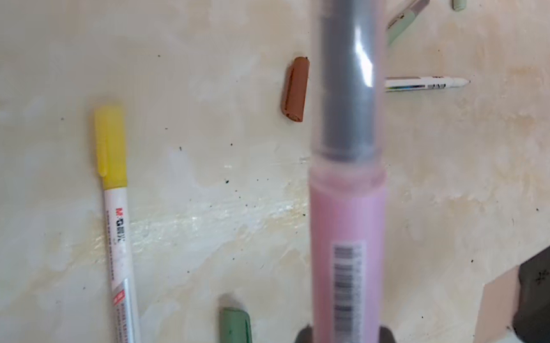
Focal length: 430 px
Who is nearer to the camera, point (496, 96) or point (432, 165)?
point (432, 165)
What's the distance to point (124, 51) from the camera position? (in m) Just the number.
0.247
How far does point (141, 277) lie from the point of view of this shot? (in m) Just the number.
0.241
